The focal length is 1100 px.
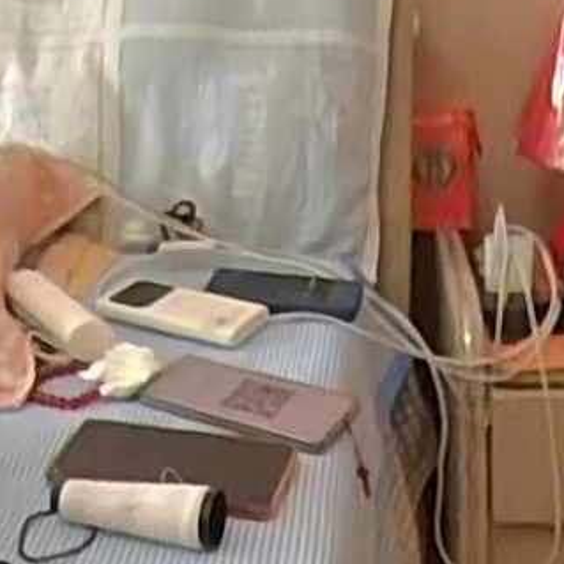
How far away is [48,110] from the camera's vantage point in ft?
3.868

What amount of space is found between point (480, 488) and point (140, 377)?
43.0 centimetres

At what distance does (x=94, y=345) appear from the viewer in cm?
92.4

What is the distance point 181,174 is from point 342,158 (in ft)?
0.565

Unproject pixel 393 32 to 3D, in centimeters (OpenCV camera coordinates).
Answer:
(11.9, -26.8, 120.3)

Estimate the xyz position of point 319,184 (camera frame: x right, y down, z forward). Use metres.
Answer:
(0.039, -0.103, 1.178)

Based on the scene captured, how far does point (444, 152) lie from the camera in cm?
144.9

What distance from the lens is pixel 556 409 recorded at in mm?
1106

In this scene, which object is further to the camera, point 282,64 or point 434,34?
point 434,34

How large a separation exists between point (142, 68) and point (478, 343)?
1.487ft

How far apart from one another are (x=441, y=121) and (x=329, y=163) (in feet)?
1.010

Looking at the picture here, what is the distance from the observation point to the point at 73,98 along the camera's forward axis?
1168 millimetres

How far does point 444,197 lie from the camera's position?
147.9 centimetres

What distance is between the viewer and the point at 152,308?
0.975 m

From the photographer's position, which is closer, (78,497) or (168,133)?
(78,497)

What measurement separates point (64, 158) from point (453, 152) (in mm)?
524

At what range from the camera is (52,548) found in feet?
2.258

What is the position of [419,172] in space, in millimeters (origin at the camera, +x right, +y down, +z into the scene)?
(178, -143, 1461)

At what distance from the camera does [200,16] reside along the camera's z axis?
1183mm

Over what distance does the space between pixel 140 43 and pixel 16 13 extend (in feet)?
0.529

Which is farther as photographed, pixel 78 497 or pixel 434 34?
pixel 434 34

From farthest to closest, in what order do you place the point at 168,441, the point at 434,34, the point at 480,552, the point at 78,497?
the point at 434,34 > the point at 480,552 > the point at 168,441 > the point at 78,497

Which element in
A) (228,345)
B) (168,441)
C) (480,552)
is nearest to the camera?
(168,441)
